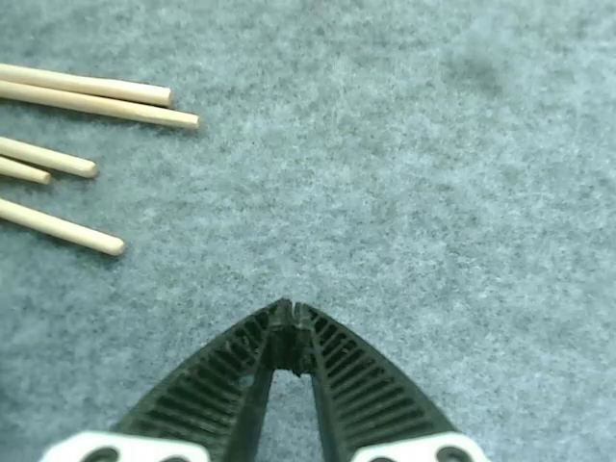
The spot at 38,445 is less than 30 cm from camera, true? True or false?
True
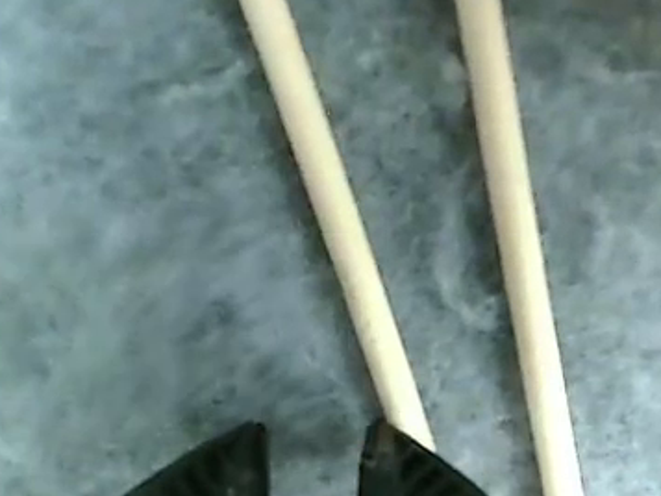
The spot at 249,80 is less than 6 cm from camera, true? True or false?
False
